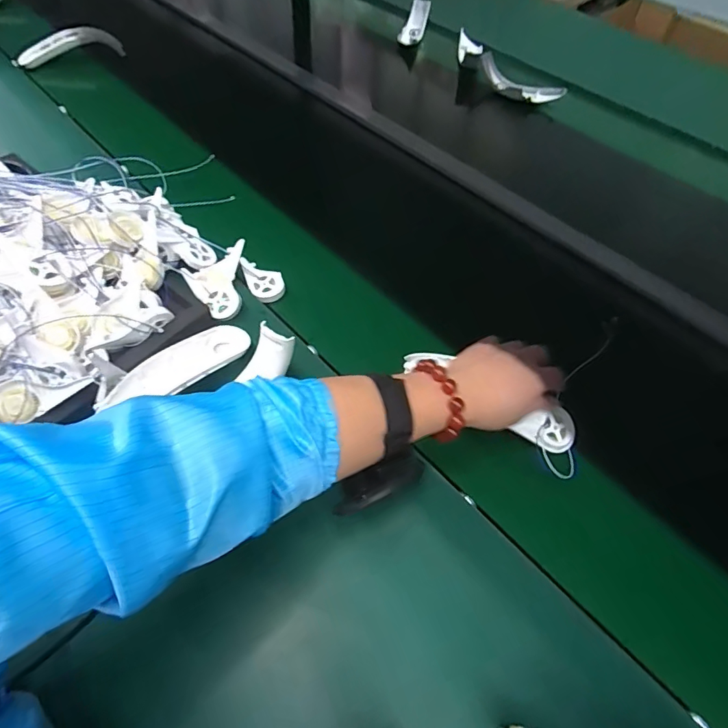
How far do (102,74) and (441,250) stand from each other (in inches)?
37.61

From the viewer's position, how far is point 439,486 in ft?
1.491

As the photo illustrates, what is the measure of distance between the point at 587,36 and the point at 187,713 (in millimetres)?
1754

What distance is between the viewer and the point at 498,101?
96.0 centimetres

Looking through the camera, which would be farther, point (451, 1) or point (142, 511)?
point (451, 1)

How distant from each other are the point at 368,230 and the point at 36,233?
1.204 meters

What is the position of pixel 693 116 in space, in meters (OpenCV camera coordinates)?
(0.963, -0.724, 1.334)

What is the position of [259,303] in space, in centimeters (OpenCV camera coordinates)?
(-13.5, -7.8, 58.5)

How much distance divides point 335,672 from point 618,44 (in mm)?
1686

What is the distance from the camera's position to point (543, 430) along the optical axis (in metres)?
0.475

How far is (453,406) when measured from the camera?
0.385 metres

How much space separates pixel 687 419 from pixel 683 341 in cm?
11.9

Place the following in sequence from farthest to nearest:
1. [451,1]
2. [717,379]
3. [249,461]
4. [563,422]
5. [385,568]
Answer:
[451,1], [717,379], [563,422], [385,568], [249,461]

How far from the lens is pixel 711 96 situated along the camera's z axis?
1.278 metres

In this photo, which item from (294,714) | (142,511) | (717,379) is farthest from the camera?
(717,379)

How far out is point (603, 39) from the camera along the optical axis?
1.324 meters

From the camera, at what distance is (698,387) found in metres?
0.659

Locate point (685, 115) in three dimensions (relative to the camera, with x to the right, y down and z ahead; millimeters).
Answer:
(943, -729, 1336)

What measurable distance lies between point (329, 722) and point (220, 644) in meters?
0.108

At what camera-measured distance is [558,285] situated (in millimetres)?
1172

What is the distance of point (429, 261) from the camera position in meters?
1.422

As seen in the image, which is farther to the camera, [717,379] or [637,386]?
[637,386]
